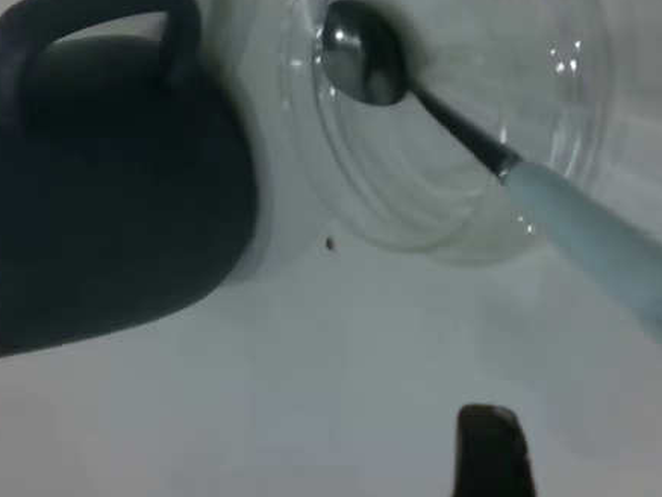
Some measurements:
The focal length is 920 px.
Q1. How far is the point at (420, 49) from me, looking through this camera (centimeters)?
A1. roughly 22.8 cm

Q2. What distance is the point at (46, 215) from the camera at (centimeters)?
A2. roughly 24.7 cm

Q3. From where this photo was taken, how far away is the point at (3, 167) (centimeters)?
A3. roughly 24.3 cm

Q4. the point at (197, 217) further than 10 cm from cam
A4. yes

